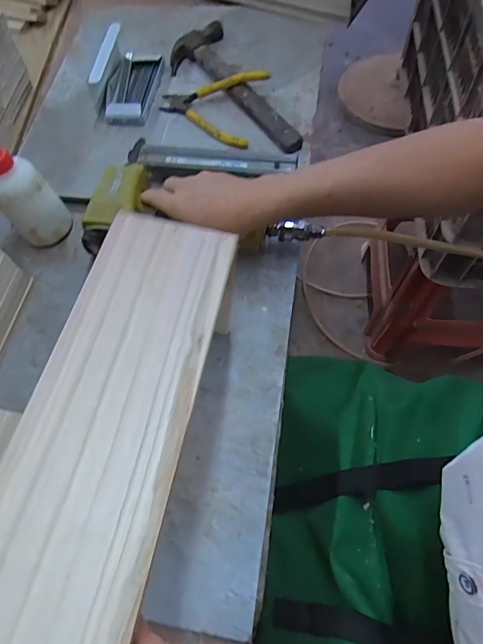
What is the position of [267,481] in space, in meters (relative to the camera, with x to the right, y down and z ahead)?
(0.023, 0.143, 0.378)

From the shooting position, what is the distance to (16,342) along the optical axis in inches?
18.26

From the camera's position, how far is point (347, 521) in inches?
16.22

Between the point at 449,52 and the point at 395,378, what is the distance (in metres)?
0.49

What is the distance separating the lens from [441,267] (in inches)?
24.93

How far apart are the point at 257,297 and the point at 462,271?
361 mm

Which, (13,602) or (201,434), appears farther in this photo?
(201,434)

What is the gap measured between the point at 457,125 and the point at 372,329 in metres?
0.82

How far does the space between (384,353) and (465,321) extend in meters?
0.21

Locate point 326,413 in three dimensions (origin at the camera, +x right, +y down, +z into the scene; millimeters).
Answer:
(95, 102, 472)

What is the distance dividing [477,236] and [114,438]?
0.54m

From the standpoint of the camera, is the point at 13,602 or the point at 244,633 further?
the point at 244,633

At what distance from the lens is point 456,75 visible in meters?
0.59

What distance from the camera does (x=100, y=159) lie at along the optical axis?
0.57 m

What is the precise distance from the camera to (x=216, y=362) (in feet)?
1.43

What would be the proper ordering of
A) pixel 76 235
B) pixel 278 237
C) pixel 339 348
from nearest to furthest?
pixel 278 237 < pixel 76 235 < pixel 339 348

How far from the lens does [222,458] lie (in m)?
0.39

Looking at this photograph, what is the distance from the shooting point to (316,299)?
1.20 meters

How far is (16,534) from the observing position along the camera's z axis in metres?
0.20

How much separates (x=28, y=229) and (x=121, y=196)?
123 mm

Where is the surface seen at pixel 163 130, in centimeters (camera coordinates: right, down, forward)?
(-10.7, -26.2, 57.6)

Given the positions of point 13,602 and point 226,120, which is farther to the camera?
point 226,120

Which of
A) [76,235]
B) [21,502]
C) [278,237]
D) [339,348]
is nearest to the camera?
[21,502]
